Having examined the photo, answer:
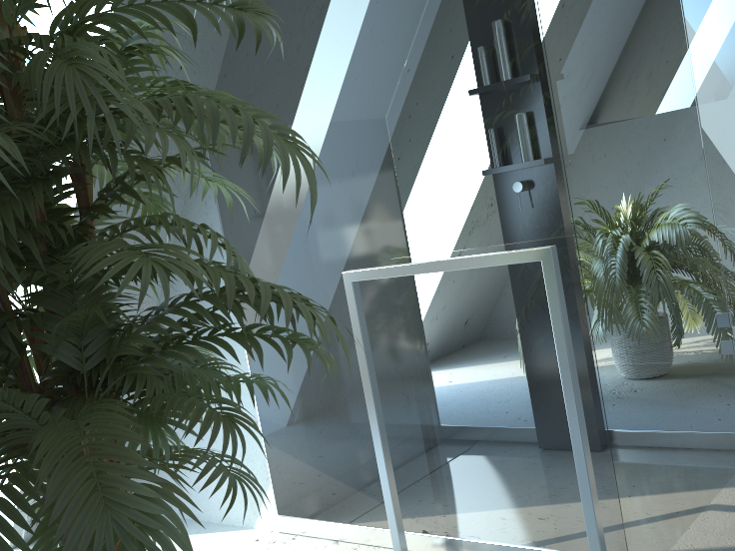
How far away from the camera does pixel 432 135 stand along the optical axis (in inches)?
91.8

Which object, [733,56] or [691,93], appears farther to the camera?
[691,93]

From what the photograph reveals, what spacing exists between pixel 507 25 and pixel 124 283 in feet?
4.60

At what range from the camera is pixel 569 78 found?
3137 mm

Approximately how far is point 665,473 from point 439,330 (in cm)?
104

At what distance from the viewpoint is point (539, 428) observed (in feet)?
7.52

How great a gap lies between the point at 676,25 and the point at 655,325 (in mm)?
1001

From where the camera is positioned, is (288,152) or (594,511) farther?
(594,511)

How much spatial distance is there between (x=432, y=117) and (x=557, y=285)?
579mm

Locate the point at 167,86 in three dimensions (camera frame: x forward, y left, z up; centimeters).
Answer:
(155, 35, 33)

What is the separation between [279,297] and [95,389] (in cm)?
34

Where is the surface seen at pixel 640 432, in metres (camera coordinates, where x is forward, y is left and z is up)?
(3.20, -0.97, -0.56)

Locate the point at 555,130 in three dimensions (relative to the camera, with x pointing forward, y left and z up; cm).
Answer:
(212, -45, 34)

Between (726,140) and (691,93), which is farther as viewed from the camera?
(691,93)

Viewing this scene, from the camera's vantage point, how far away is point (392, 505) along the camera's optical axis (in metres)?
2.47

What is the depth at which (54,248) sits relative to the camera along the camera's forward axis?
1.41 m

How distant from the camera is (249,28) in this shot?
8.73 feet

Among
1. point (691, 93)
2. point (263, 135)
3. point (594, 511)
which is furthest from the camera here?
point (691, 93)

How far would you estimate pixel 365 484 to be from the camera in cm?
270

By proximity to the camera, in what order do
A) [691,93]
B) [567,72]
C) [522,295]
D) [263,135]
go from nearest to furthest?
[263,135], [522,295], [691,93], [567,72]

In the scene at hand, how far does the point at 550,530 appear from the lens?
2.33 m

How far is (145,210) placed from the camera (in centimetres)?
179

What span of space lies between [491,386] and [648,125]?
46.8 inches
